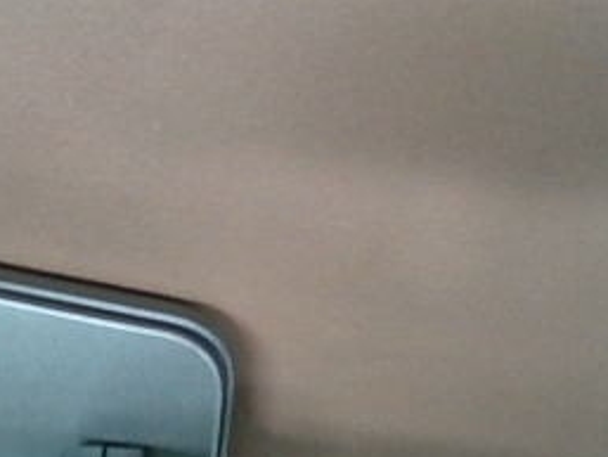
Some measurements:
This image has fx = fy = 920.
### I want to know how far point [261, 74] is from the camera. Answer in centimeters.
14.3 centimeters.

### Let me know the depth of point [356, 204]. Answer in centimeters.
Around 14.9 centimeters.

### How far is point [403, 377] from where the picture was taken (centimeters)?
That's 15.9 centimeters.

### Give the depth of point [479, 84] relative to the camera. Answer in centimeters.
14.0 centimeters.

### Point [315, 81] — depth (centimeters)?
Maybe 14.3 centimeters.

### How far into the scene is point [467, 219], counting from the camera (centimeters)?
Roughly 14.8 centimeters.

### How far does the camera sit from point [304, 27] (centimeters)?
I'd say 14.0 centimeters.

